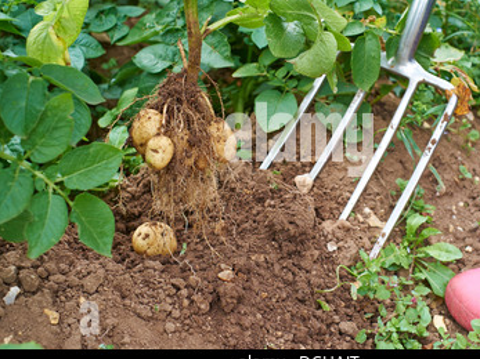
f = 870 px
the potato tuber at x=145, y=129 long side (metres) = 0.052
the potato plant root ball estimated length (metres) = 0.200
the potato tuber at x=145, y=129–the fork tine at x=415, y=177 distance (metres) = 0.416
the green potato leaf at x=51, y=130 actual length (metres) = 0.081
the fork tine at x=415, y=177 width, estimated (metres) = 0.013
